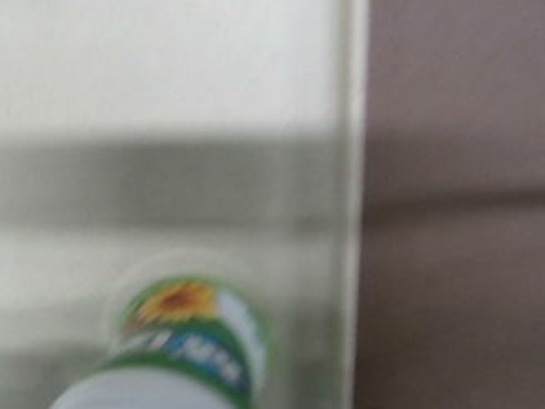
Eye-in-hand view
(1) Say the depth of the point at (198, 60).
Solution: 19.0 cm
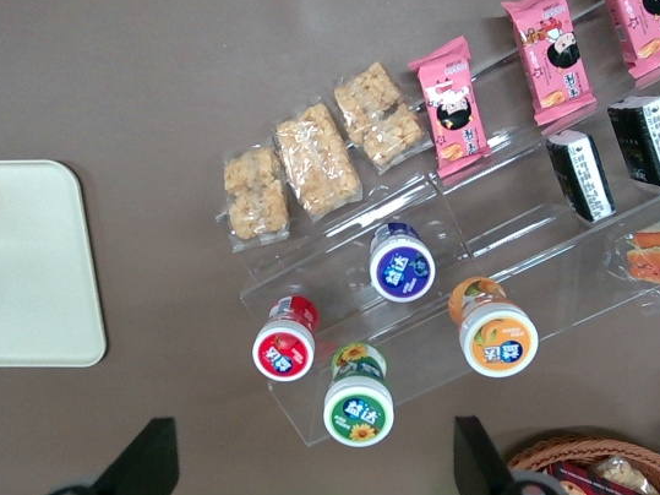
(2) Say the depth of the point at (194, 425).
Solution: 64.6 cm
